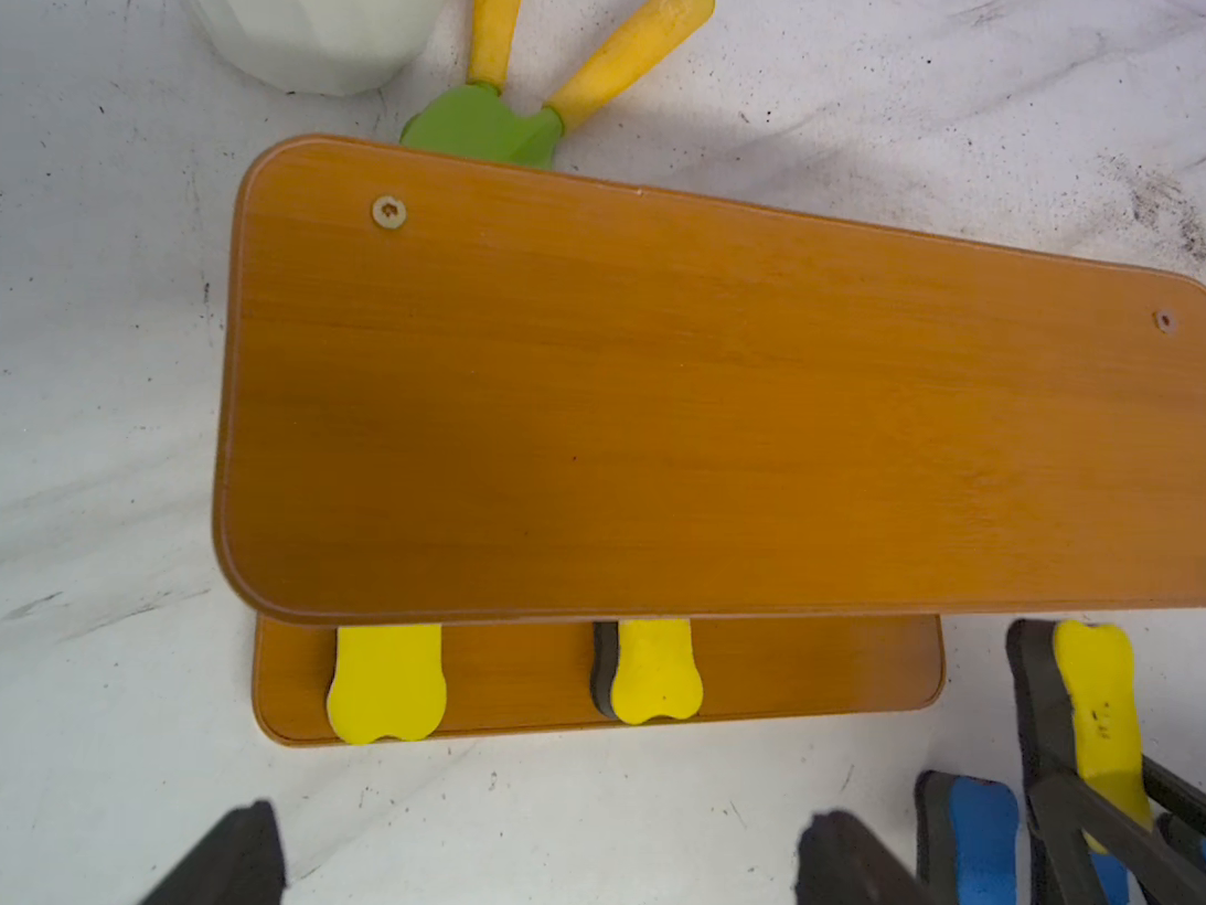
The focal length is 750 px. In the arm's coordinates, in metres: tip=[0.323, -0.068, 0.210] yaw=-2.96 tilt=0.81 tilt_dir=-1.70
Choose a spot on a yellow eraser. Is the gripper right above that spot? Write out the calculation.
Yellow eraser: pixel (386, 696)
Spot straight below the gripper: (399, 740)
Error right in the image: about -0.006 m
Error up in the image: about 0.013 m
Image right, in the arm's axes = (cos(yaw), sin(yaw)) = (cos(-2.96), sin(-2.96)) = (-0.984, -0.181)
Image up, in the arm's axes = (-sin(yaw), cos(yaw)) = (0.181, -0.984)
Move = error right * image right + error up * image up = -0.006 * (-0.984, -0.181) + 0.013 * (0.181, -0.984) = (0.008, -0.012) m
Target = tip + move = (0.323, -0.068) + (0.008, -0.012) = (0.331, -0.080) m
Length of the move = sqrt(0.008^2 + (-0.012)^2) = 0.014 m
Lined up (within 0.02 m)? 0.014 < 0.02, so yes
